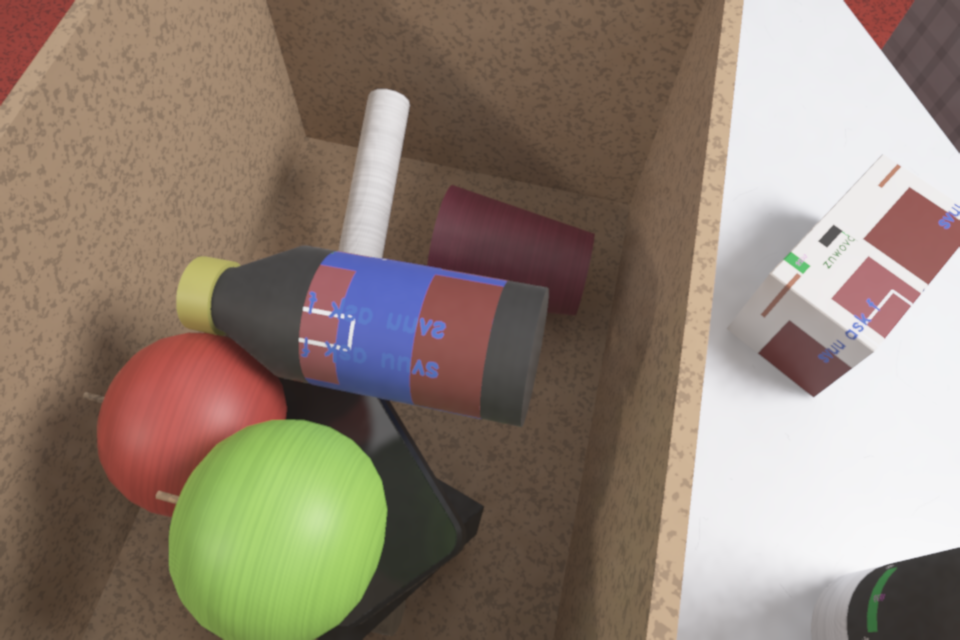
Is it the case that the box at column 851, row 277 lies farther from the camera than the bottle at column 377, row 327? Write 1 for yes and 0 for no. 1
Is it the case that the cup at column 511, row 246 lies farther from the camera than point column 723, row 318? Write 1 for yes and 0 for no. 0
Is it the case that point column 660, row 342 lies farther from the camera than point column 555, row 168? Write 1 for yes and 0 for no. 0
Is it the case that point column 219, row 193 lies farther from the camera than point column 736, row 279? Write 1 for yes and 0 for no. 0
